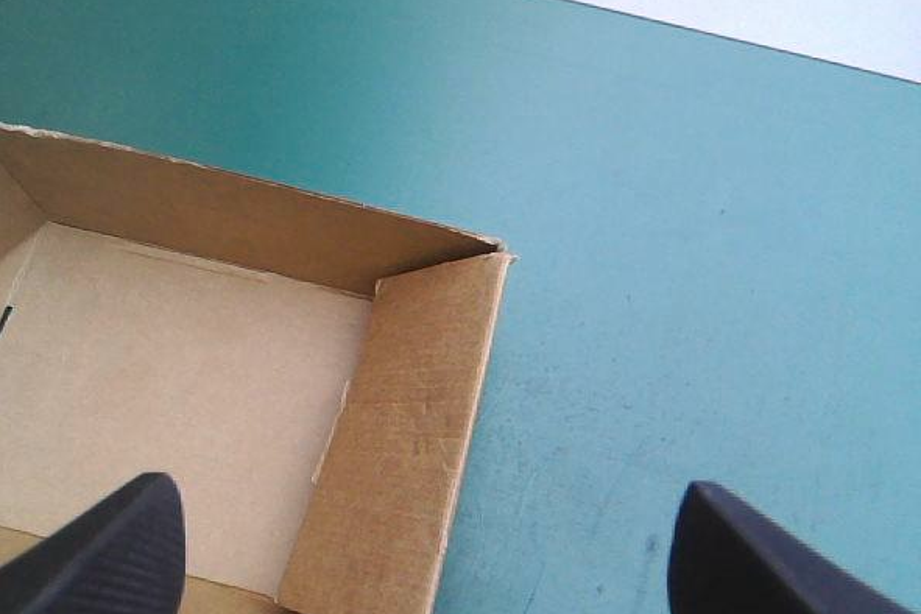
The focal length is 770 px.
Looking down from my wrist, is the box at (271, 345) off to my left? Yes or no?
Yes.
Tell me how much farther the gripper must advance to line up with the box. Roughly is fine. Tell me briefly.
30 cm forward.
